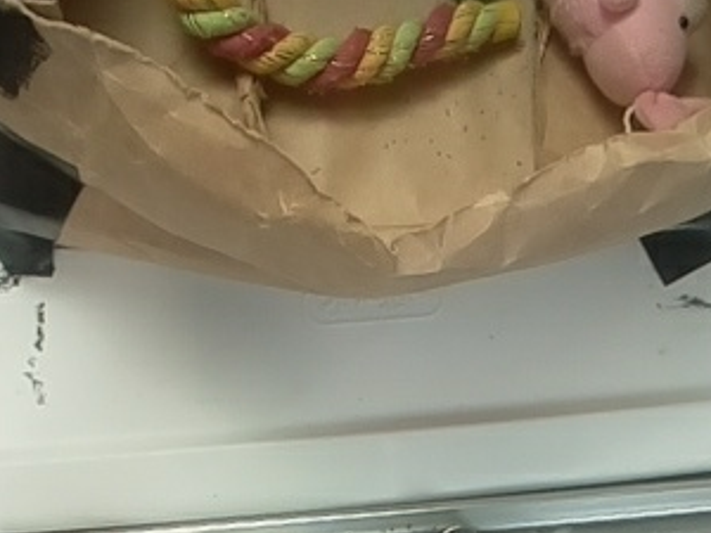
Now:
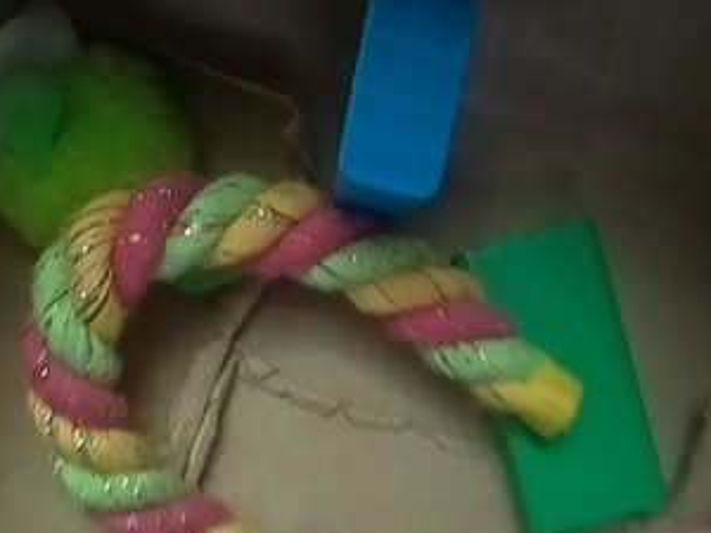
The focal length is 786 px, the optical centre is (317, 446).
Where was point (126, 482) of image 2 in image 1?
[228, 14]
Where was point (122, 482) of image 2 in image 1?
[225, 14]
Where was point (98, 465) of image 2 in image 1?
[209, 7]
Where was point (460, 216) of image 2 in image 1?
out of view
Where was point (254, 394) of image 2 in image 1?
out of view
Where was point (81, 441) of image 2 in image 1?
out of view
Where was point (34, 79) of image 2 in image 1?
out of view
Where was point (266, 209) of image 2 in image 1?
out of view
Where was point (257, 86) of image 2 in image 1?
out of view
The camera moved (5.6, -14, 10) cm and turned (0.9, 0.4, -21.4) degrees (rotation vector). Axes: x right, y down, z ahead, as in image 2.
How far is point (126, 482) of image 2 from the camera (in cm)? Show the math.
Match in image 1: (228, 14)
Lens distortion: too large to triangulate
Depth by eye: about 14.4 cm
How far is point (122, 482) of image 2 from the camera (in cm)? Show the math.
Match in image 1: (225, 14)
Lens distortion: too large to triangulate
Depth by eye: about 14.3 cm
